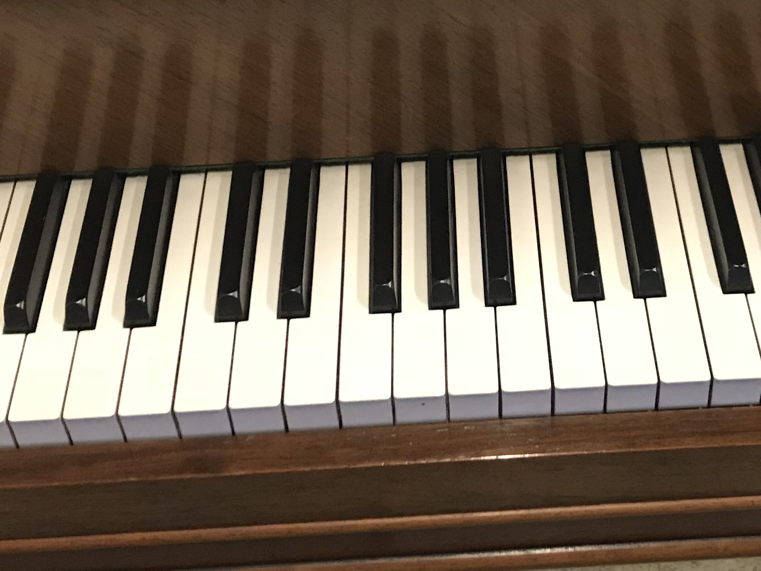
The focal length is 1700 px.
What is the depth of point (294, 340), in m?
0.719
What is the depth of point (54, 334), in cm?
72.5
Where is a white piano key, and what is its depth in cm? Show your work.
Pixel: (320, 319)
Endpoints: (306, 430), (337, 168)
Apparent size = sqrt((337 - 306)^2 + (430 - 168)^2) = 264 px
True size ≈ 11.1 cm
Distance = focal length * true size / apparent size = 1700 * 11.1 / 264 = 71.5 cm
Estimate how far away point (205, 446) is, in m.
0.708
